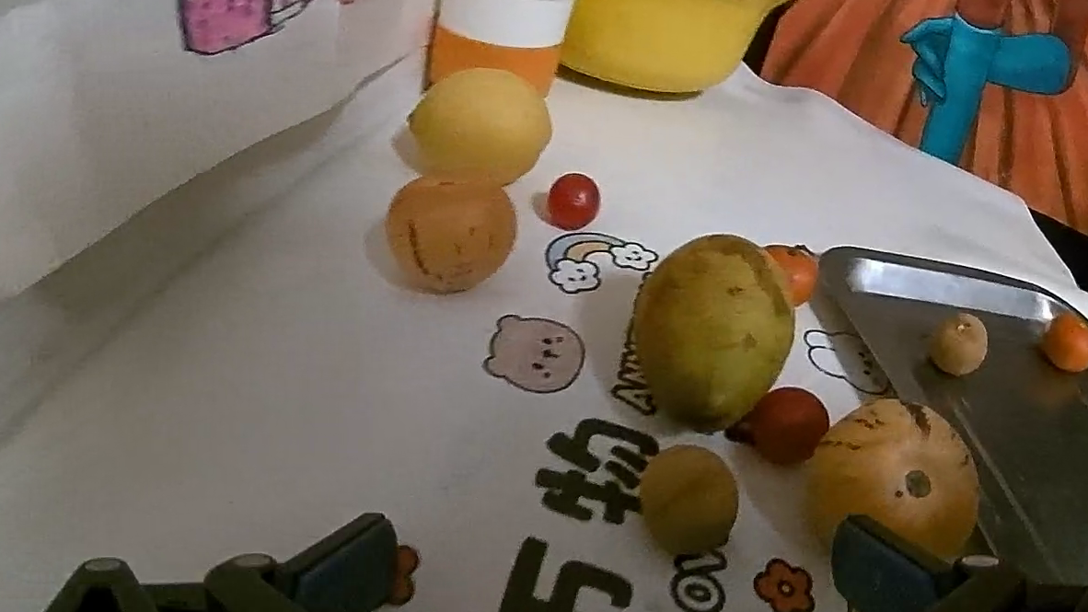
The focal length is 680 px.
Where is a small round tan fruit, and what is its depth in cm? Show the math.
Location: (688, 487)
Edges: (683, 444), (694, 552)
Size in pixels = √((694 - 683)² + (552 - 444)²) = 109 px
Real size ≈ 2.9 cm
Depth = focal length · real size / size in pixels = 680 · 2.9 / 109 = 18.1 cm
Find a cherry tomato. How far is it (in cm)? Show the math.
Location: (574, 191)
Edges: (572, 173), (572, 229)
Size in pixels = 229 - 173 = 56 px
Real size ≈ 2.5 cm
Depth = focal length · real size / size in pixels = 680 · 2.5 / 56 = 30.4 cm
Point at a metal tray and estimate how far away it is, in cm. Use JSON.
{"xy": [1086, 482], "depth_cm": 24.8}
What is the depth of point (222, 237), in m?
0.230
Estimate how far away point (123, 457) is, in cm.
15.0
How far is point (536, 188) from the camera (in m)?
0.326
